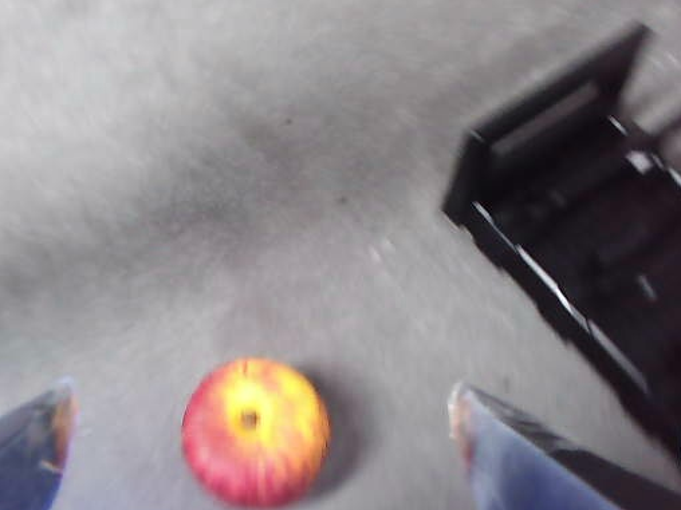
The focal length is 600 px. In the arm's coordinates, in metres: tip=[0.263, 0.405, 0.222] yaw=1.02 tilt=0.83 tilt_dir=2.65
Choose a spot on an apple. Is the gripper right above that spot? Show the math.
Apple: at (256, 431)
Going straight down, the gripper lands at: (284, 491)
Offset right in the image ≈ -0.012 m
Offset up in the image ≈ 0.025 m
Image right, in the arm's axes = (cos(yaw), sin(yaw)) = (cos(1.02), sin(1.02)) = (0.523, 0.852)
Image up, in the arm's axes = (-sin(yaw), cos(yaw)) = (-0.852, 0.523)
Move = offset right * image right + offset up * image up = -0.012 * (0.523, 0.852) + 0.025 * (-0.852, 0.523) = (-0.028, 0.003) m
New position = tip + move = (0.263, 0.405) + (-0.028, 0.003) = (0.235, 0.408) m
Distance to move = sqrt((-0.028)^2 + 0.003^2) = 0.028 m
Lined up (within 0.02 m)? 0.028 >= 0.02, so no
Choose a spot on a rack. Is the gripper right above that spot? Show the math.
Rack: at (579, 220)
Going straight down, the gripper lands at: (284, 491)
Offset right in the image ≈ 0.167 m
Offset up in the image ≈ 0.149 m
Image right, in the arm's axes = (cos(yaw), sin(yaw)) = (cos(1.02), sin(1.02)) = (0.523, 0.852)
Image up, in the arm's axes = (-sin(yaw), cos(yaw)) = (-0.852, 0.523)
Move = offset right * image right + offset up * image up = 0.167 * (0.523, 0.852) + 0.149 * (-0.852, 0.523) = (-0.040, 0.220) m
New position = tip + move = (0.263, 0.405) + (-0.040, 0.220) = (0.223, 0.625) m
Distance to move = sqrt((-0.040)^2 + 0.220^2) = 0.224 m
Lined up (within 0.02 m)? 0.224 >= 0.02, so no
